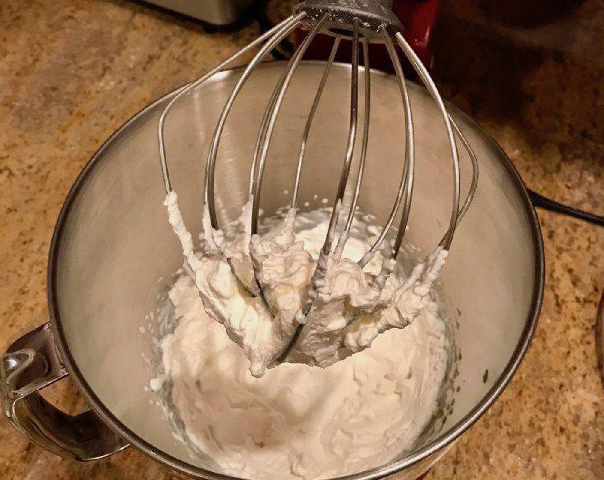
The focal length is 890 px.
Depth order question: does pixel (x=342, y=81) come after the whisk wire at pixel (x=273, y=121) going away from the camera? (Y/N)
Y

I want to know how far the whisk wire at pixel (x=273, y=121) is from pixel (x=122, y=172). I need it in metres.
roughly 0.094 metres

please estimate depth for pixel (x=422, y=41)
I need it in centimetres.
roughly 43.0 centimetres

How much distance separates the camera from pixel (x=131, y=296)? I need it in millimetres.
roughly 418 millimetres

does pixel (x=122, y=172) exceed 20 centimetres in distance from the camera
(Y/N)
Y

